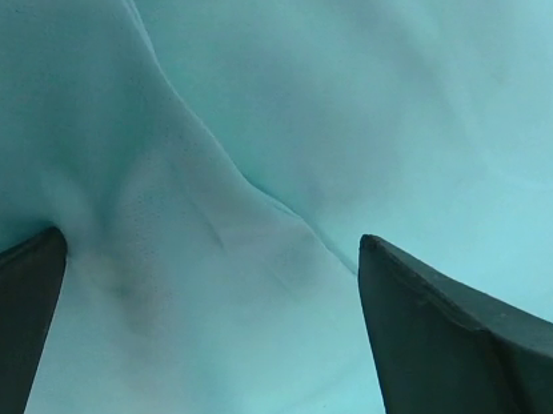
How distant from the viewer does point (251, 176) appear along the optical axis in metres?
0.16

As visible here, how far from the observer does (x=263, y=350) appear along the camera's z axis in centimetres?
21.5

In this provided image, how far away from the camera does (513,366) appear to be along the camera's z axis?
72 mm

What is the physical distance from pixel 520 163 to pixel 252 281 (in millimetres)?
118

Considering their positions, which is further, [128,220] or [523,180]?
[523,180]

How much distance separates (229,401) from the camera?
0.23m

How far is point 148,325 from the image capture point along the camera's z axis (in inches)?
6.94

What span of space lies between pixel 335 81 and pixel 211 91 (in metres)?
0.04

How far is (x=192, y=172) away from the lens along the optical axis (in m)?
0.15

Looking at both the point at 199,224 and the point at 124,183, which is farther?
the point at 199,224

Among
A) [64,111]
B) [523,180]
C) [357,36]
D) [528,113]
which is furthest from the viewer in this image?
[523,180]

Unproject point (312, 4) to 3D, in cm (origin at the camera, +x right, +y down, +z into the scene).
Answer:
(0.9, -5.4, 13.7)

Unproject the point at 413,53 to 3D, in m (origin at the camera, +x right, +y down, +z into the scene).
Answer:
(0.041, -0.047, 0.161)

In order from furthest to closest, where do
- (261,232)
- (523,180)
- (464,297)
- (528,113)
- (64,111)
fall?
1. (523,180)
2. (528,113)
3. (261,232)
4. (64,111)
5. (464,297)

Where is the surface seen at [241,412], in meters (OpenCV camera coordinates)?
(-0.016, 0.090, 0.234)

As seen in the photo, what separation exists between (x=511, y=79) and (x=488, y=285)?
113mm

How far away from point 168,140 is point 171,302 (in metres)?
0.06

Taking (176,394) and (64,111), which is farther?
(176,394)

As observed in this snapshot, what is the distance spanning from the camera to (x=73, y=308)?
0.16m

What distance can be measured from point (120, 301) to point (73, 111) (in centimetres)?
6.7

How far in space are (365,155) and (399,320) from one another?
74 millimetres

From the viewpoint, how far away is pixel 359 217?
195 millimetres

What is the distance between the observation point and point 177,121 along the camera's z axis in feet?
0.45
